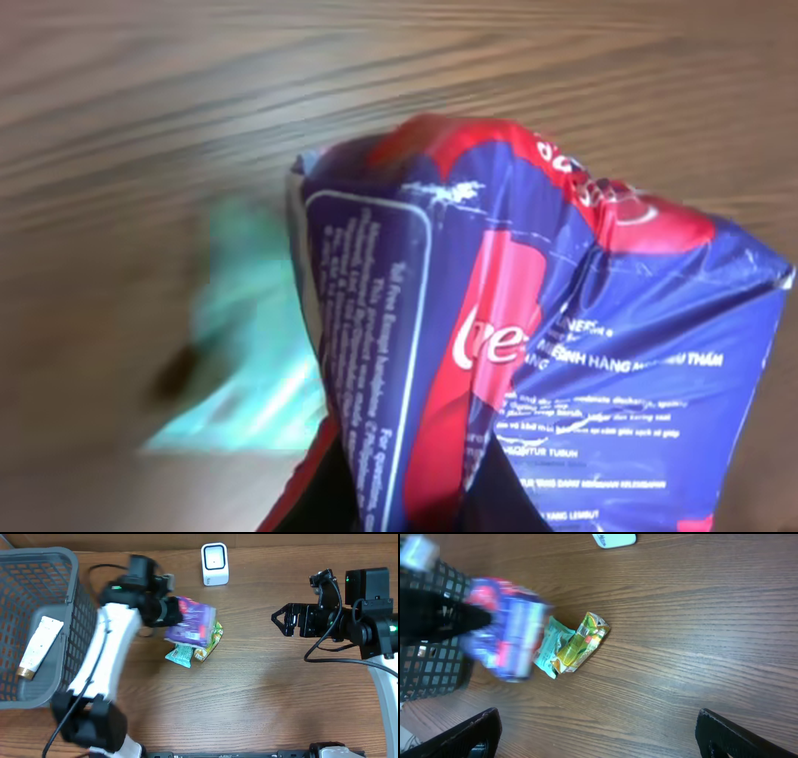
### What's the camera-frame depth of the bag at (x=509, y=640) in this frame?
0.271 m

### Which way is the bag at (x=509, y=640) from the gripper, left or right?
left

